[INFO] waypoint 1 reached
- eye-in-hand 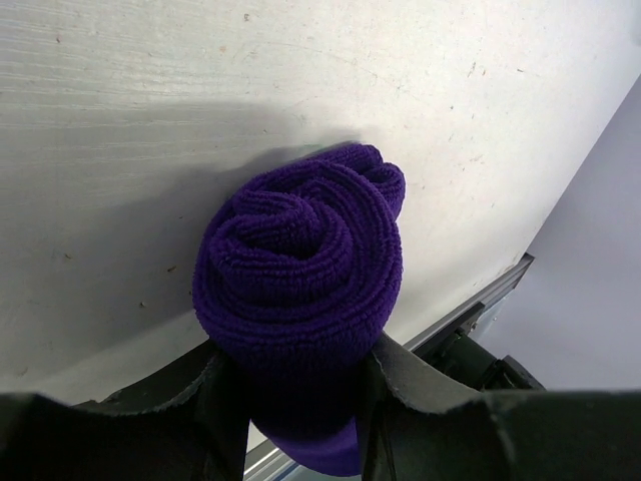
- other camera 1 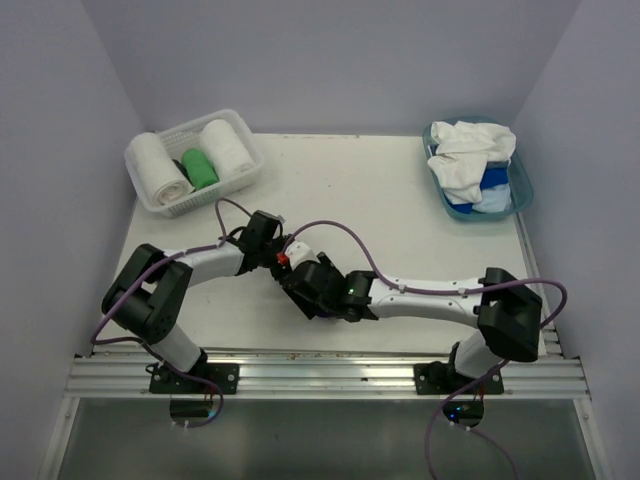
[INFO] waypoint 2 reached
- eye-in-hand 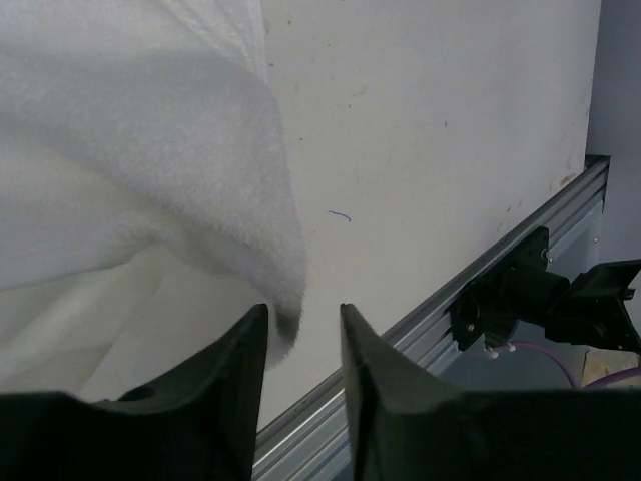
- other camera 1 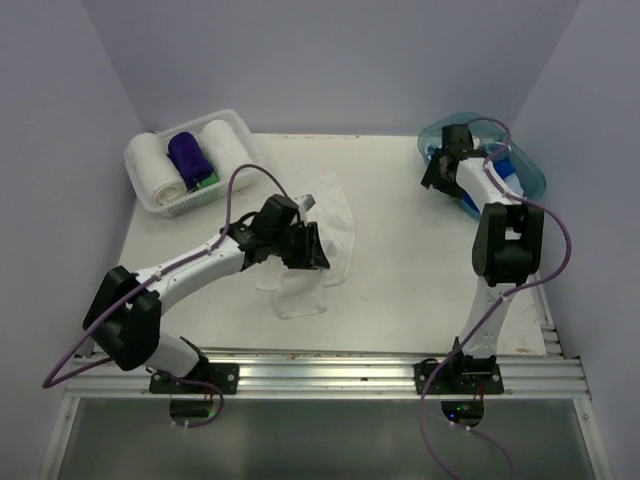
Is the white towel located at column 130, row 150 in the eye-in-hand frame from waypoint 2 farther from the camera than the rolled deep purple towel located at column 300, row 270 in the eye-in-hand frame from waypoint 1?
yes
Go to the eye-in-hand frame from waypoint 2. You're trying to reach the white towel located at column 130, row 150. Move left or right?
left
